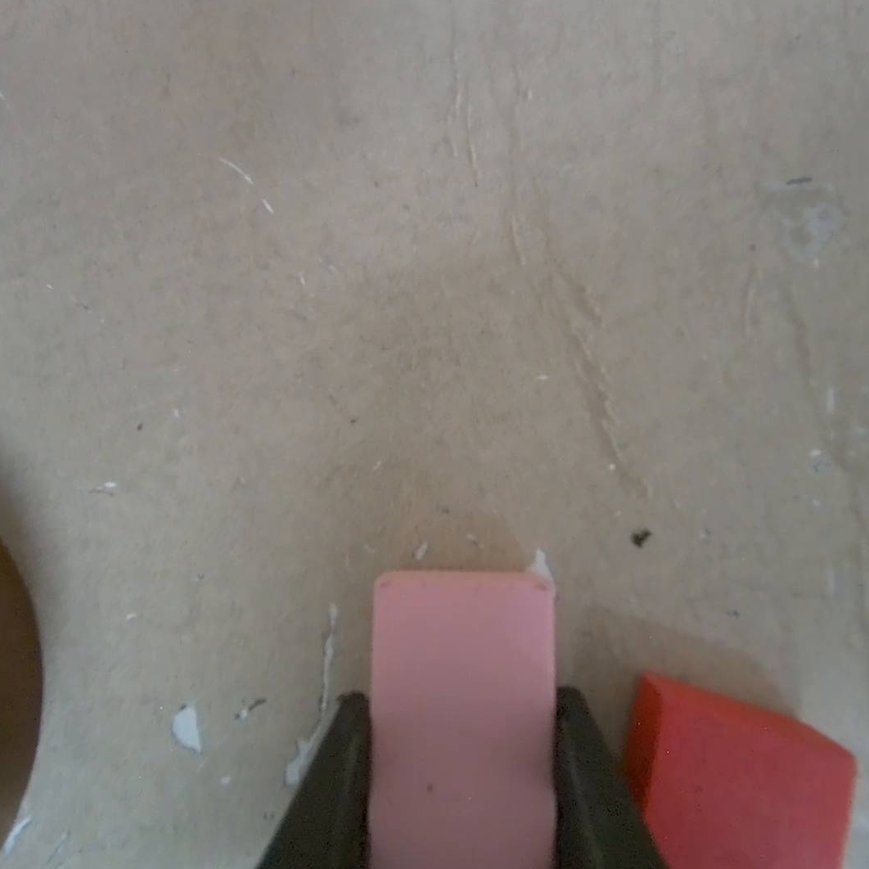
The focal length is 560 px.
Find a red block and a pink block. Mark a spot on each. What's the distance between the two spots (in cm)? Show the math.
Red block: pixel (739, 779), depth ≈ 8.4 cm
Pink block: pixel (461, 629), depth ≈ 8.5 cm
Difference across the image ≈ 4.7 cm
Depth difference = 8.5 - 8.4 = 0.1 cm
Total distance = √(difference across the image² + depth difference²) = √(4.7² + 0.1²) = 4.7 cm
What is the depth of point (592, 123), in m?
0.118
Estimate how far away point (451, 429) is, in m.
0.110
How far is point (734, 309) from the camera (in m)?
0.110
